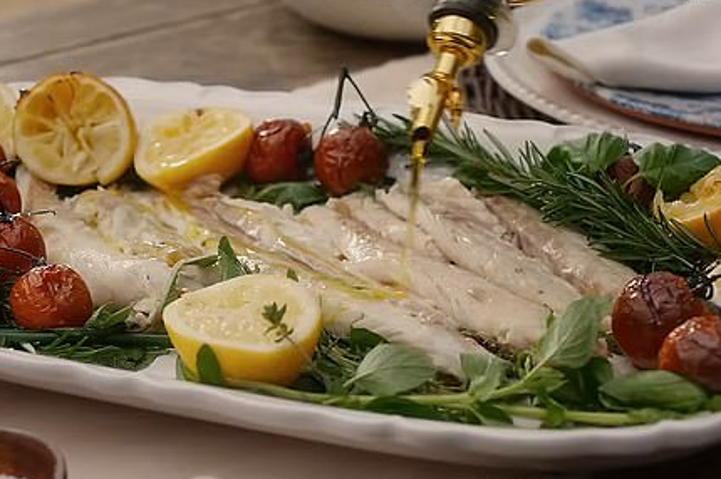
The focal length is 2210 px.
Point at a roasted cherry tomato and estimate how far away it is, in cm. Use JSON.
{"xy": [718, 357], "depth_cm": 82.8}
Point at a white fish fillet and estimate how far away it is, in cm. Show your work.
Position in the image: (433, 283)
Edge pixels: (302, 213), (540, 334)
Apparent size = √((540 − 302)² + (334 − 213)²) = 267 px
True size ≈ 11.2 cm
Depth = focal length × true size ÷ apparent size = 2210 × 11.2 ÷ 267 = 92.7 cm
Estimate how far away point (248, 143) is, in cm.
106.9
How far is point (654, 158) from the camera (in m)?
0.996
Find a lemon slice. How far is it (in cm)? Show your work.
Position in the image: (247, 327)
Edge pixels: (163, 322), (321, 332)
Apparent size = √((321 − 163)² + (332 − 322)²) = 158 px
True size ≈ 6.2 cm
Depth = focal length × true size ÷ apparent size = 2210 × 6.2 ÷ 158 = 86.7 cm
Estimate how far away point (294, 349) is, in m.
0.863
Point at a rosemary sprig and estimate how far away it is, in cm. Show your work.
Position in the image: (562, 198)
Edge pixels: (378, 121), (710, 265)
Apparent size = √((710 − 378)² + (265 − 121)²) = 362 px
True size ≈ 16.2 cm
Depth = focal length × true size ÷ apparent size = 2210 × 16.2 ÷ 362 = 98.9 cm
